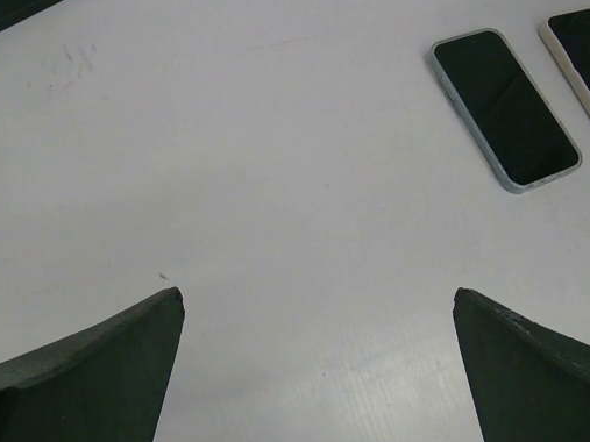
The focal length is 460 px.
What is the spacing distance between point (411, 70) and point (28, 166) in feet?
1.02

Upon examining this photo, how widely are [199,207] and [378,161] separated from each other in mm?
141

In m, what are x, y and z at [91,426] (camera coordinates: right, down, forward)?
(-0.041, 0.041, 0.092)

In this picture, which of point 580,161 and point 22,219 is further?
point 580,161

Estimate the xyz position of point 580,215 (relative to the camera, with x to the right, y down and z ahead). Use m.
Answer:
(0.226, -0.004, 0.347)

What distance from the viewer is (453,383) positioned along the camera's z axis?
0.29 m

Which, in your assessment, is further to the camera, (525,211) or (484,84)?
(484,84)

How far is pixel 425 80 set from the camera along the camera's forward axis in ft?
1.28

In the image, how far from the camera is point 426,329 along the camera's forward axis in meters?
0.31

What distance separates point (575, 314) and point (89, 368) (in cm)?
33.4

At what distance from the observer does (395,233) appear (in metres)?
0.33

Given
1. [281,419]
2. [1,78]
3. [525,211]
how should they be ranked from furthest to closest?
1. [1,78]
2. [525,211]
3. [281,419]

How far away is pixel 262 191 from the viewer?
0.34 m

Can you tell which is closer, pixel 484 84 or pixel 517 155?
pixel 517 155

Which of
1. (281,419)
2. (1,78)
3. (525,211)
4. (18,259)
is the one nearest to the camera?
(281,419)

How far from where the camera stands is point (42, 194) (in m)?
0.33

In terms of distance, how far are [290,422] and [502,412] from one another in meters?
0.20

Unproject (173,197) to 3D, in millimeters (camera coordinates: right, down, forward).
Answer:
(-87, -17, 337)

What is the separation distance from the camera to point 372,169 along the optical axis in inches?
13.94

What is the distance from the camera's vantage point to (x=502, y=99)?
0.38 meters

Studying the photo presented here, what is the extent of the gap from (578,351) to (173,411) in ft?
0.82

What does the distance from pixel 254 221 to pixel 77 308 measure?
130 millimetres

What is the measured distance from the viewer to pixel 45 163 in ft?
1.13
